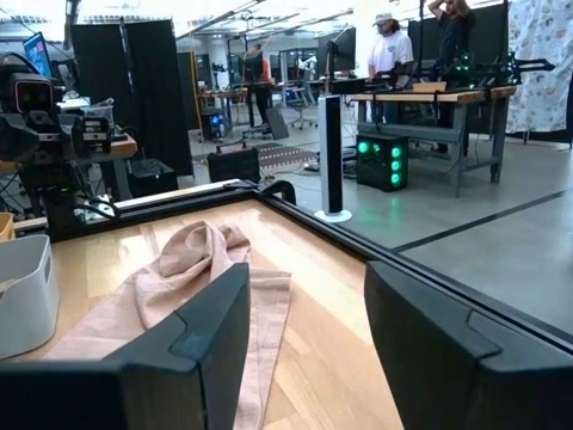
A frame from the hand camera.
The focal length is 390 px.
Is the beige-pink cloth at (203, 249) leftwards compared to the claw? (yes/no) Yes
How far does the hand need to go straight ahead to be even with the beige-pink cloth? Answer in centimetres. Approx. 37.5 centimetres
